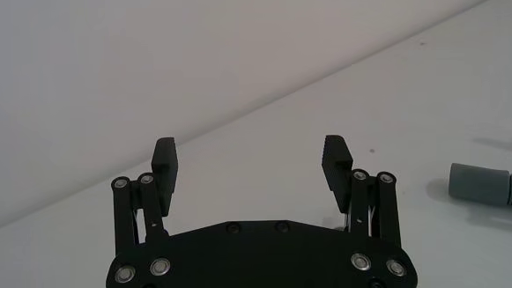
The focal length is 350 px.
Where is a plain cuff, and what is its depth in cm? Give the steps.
Position in the image: (477, 184)
Edges: (477, 201), (482, 167)
Size in pixels = √((482 - 477)² + (201 - 167)²) = 34 px
Real size ≈ 2.7 cm
Distance from the camera = focal length · real size / size in pixels = 350 · 2.7 / 34 = 27.8 cm
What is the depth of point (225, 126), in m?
0.40
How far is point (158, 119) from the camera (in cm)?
37.4
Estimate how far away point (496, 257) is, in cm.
23.7
